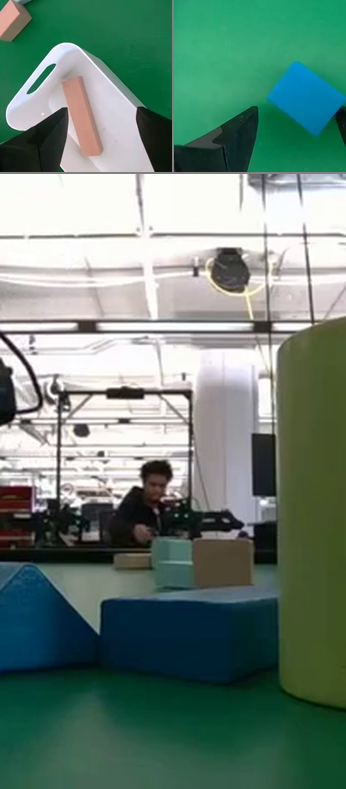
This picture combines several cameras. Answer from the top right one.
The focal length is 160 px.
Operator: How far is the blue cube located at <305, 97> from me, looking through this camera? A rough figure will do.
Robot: ~91 mm.
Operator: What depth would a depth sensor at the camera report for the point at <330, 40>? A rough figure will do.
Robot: ~114 mm.
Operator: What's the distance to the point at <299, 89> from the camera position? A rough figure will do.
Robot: ~92 mm.
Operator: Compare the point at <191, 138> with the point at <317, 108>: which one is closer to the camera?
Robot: The point at <317, 108>.
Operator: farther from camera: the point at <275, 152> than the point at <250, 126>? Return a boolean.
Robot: True
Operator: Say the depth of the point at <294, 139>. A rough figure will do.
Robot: ~118 mm.
